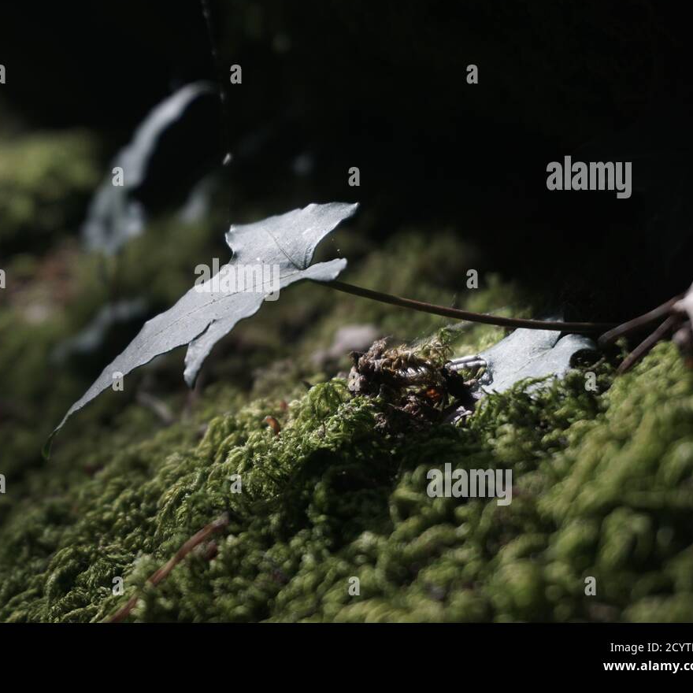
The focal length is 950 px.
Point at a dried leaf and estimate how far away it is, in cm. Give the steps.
Location: (231, 291)
Endpoints: (46, 445), (357, 205)
Apparent size = √((357 - 46)² + (445 - 205)²) = 393 px
Real size ≈ 5.2 cm
Depth = focal length × real size / apparent size = 950 × 5.2 / 393 = 12.6 cm
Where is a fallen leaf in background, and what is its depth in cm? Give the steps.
Location: (138, 164)
Endpoints: (90, 247), (200, 82)
Apparent size = √((200 - 90)² + (247 - 82)²) = 198 px
Real size ≈ 4.2 cm
Depth = focal length × real size / apparent size = 950 × 4.2 / 198 = 20.2 cm
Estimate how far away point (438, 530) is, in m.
0.12
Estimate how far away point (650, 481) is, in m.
0.10
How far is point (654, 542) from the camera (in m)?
0.10
